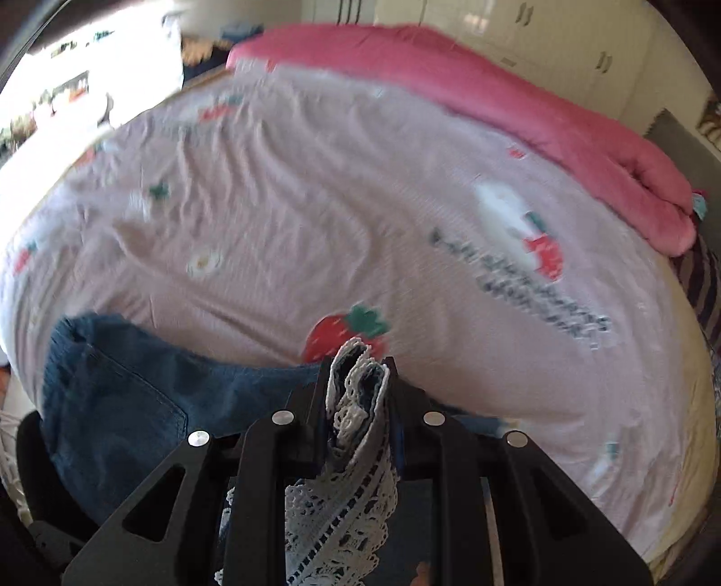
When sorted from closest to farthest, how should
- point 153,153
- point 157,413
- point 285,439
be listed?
point 285,439 < point 157,413 < point 153,153

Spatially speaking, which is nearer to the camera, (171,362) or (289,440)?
(289,440)

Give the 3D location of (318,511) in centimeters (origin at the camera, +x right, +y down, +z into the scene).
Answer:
(-1.4, 7.6, 7.6)

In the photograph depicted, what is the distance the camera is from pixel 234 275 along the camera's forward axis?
230 mm

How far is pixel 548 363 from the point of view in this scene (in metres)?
0.21

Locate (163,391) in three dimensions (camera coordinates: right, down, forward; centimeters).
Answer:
(-13.5, 6.5, 14.9)

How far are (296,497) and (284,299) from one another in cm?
16.7

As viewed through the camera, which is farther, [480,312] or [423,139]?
[423,139]

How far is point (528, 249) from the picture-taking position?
0.945ft

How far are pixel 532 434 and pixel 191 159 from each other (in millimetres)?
510

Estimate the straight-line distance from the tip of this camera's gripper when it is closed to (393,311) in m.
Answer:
0.11

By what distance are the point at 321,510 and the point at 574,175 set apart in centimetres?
69.8

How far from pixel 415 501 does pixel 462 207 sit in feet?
1.00

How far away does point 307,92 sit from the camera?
0.43m

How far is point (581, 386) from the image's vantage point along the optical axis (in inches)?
7.98

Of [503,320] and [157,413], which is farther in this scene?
[503,320]

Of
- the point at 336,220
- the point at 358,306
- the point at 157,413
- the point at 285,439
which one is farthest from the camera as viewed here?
the point at 336,220

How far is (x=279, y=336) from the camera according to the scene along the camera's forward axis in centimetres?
20.9

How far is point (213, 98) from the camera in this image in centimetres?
43.4

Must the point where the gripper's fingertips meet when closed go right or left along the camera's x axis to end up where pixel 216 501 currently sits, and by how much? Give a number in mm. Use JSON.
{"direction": "left", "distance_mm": 37}

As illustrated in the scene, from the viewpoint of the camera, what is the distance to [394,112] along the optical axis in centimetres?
41.5

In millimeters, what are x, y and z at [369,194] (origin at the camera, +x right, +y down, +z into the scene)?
(13, -116, 298)

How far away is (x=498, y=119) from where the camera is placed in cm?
43.1

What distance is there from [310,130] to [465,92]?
0.35 m

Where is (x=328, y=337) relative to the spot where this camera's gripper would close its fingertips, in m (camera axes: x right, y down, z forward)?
(-0.024, -0.005, 0.085)

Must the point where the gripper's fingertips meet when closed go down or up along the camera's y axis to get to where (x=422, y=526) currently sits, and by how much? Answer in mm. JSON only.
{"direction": "down", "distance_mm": 116}

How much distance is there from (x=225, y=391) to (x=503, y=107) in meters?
0.65
